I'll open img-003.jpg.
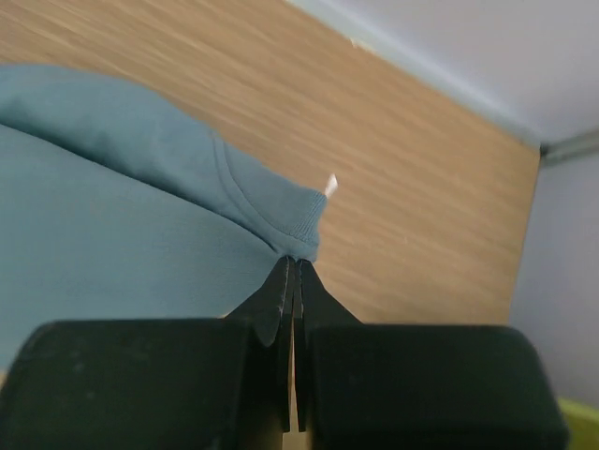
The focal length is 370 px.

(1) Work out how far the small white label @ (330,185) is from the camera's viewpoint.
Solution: 0.428 m.
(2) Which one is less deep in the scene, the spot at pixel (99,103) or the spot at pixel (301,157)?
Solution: The spot at pixel (99,103).
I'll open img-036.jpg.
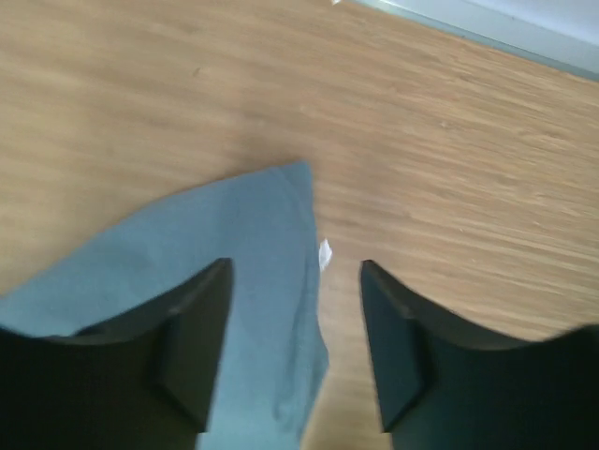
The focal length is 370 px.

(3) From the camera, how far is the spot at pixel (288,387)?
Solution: 0.281 m.
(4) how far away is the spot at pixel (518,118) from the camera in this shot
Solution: 0.292 m.
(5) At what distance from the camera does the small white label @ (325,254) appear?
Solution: 0.278 m.
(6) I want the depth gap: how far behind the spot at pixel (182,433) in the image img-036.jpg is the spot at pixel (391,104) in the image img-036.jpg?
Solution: 0.186 m.
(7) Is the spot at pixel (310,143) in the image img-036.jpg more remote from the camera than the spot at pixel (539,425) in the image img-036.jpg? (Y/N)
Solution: Y.
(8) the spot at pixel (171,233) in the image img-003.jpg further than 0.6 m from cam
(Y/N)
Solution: N.
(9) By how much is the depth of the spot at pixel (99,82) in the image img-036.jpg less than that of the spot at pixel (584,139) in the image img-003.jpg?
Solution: 0.278 m.
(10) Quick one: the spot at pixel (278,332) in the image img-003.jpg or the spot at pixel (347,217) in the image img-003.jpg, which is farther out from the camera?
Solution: The spot at pixel (347,217) in the image img-003.jpg.
